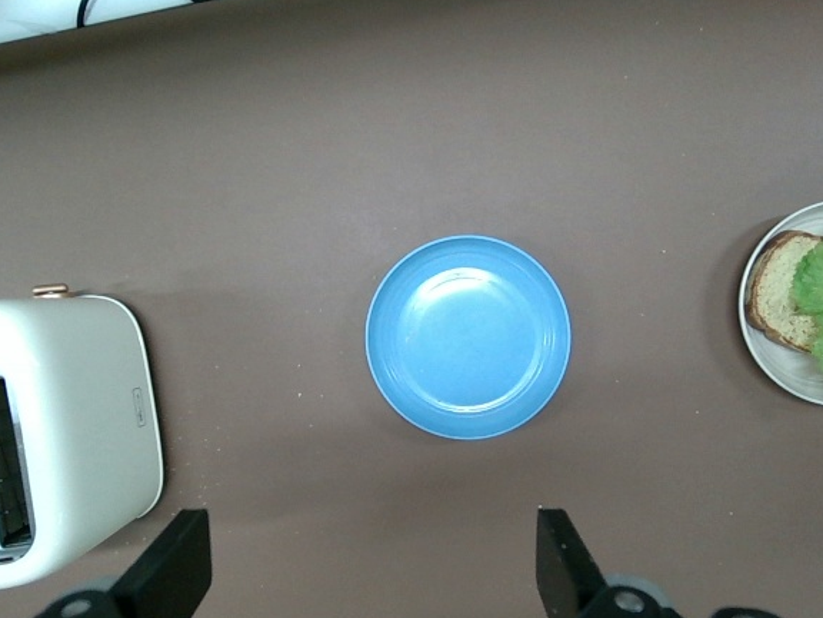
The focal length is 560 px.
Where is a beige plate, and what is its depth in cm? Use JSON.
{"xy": [792, 369], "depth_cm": 54.1}
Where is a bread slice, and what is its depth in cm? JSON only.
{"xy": [772, 312], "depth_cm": 52.9}
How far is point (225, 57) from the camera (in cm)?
56.7
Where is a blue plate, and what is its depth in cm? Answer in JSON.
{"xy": [467, 332], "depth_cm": 55.3}
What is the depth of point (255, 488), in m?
0.572
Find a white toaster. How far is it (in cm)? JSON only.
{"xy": [52, 396], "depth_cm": 42.1}
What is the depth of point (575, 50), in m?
0.553
